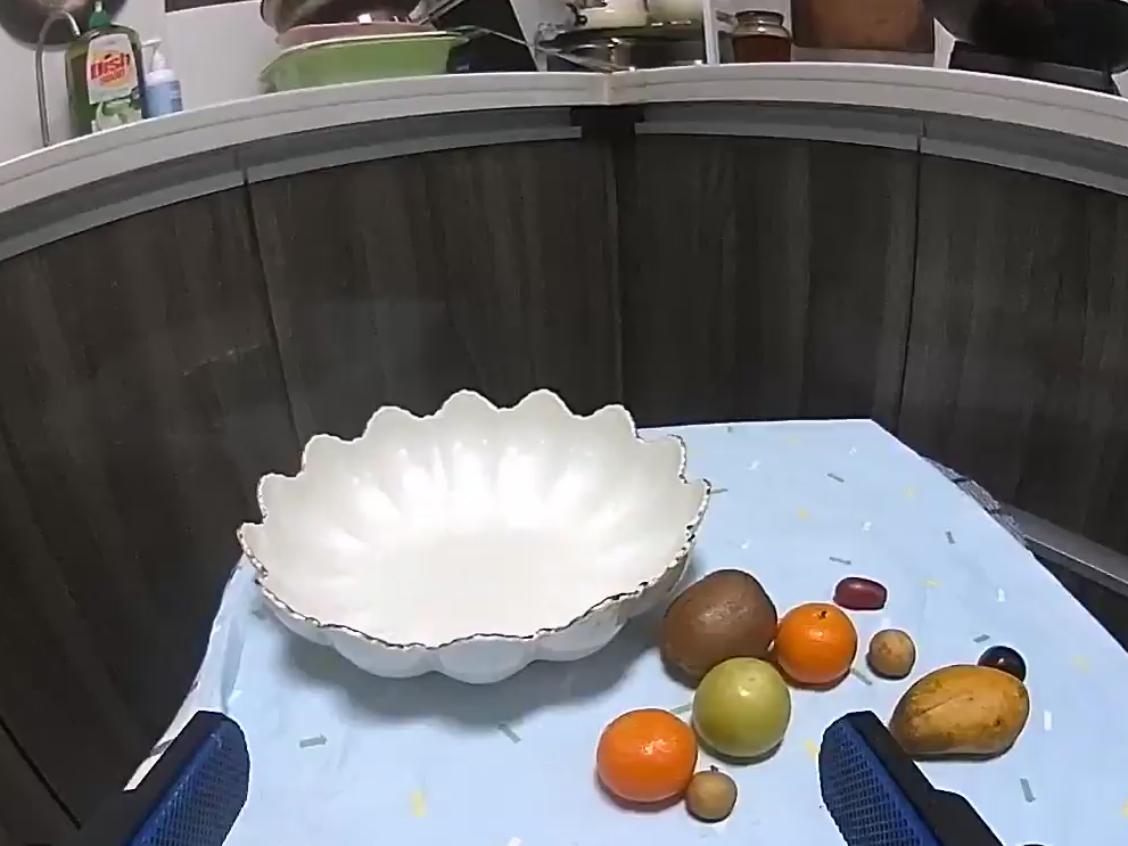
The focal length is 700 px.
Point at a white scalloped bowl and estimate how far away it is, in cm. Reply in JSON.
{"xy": [469, 542], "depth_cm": 49.4}
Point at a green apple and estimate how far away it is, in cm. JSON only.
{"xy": [741, 701], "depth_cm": 30.6}
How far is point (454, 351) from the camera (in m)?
0.73
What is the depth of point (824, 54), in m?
0.93
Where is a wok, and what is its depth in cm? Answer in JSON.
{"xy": [1012, 18], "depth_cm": 47.1}
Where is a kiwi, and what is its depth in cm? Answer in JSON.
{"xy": [722, 619], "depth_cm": 34.9}
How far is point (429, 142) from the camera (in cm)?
61.7
